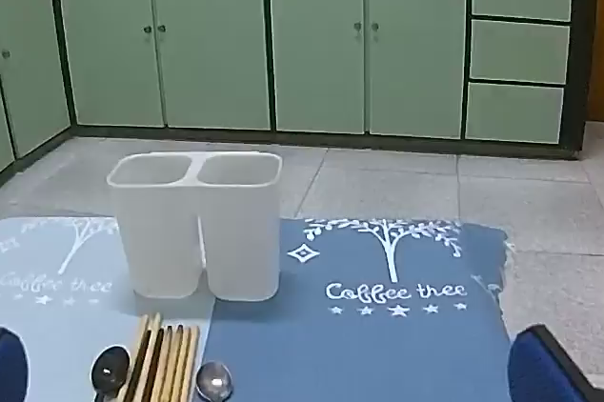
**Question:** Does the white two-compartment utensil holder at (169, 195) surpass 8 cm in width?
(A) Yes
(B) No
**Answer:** A

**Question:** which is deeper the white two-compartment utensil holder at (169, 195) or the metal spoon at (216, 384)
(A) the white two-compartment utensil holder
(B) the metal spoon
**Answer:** A

